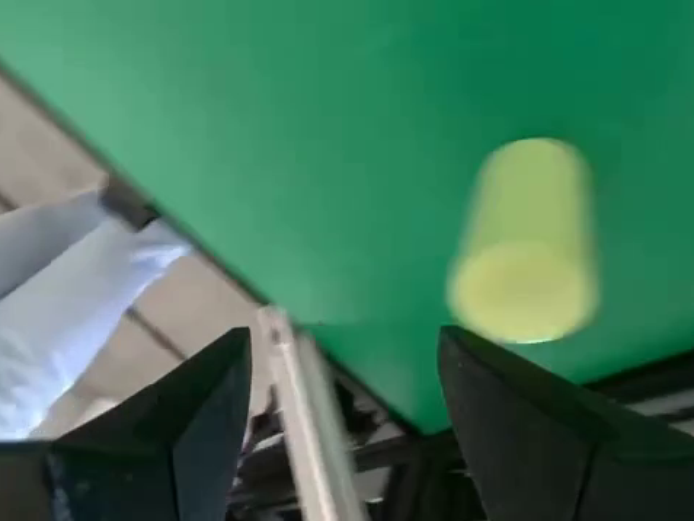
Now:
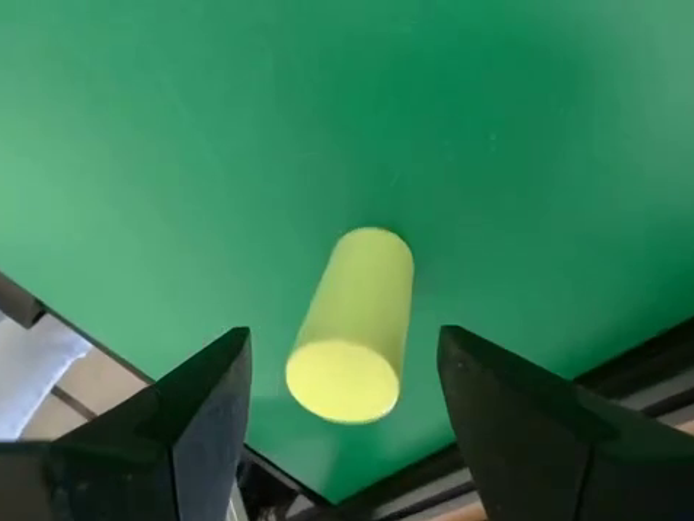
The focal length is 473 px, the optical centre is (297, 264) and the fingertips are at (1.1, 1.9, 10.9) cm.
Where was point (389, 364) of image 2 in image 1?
[577, 271]
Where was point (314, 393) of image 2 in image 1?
[489, 304]
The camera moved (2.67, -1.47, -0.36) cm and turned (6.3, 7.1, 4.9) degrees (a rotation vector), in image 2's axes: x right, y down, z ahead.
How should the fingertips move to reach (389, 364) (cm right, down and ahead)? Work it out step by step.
Same point in image 1: (577, 271)
Lens distortion: small
Without the rotation = (577, 271) rotated by (-6.3, -7.1, -4.9) degrees = (506, 301)
Disparity in x = 506 - 389 = 117 px
Pixels from centre = 506 - 297 = 209 px
Depth = (focal length * move right - pixels from centre * move ahead) / disparity = (473 * 2.67 - 209 * (-0.36)) / 117 = (1262.91 - (-75.24)) / 117 = 1338.15 / 117 = 11.4 cm
Right of the camera = (x - centre x) * depth / focal length = (389 - 297) * 11.4 / 473 = 2.2 cm
Down from the camera = (y - centre y) * depth / focal length = (364 - 264) * 11.4 / 473 = 2.4 cm
Offset = (right, down, depth) - fingertips = (2.2, 2.4, 11.4) - (1.1, 1.9, 10.9) = (1.1, 0.5, 0.5) cm
Between the fingers? yes
